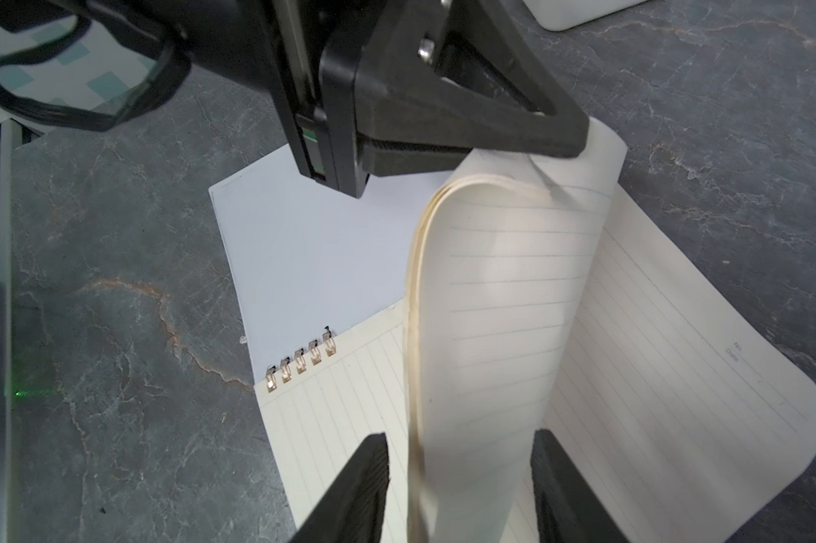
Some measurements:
If someone crossed the notebook @ (658, 397) over to the gripper's opposite side, would it move left or right as seen by the camera? -> Left.
Which way, left or right, should a helper shove the notebook @ (658, 397), as seen by the camera, so the gap between it and the gripper shrinks? -> Left.
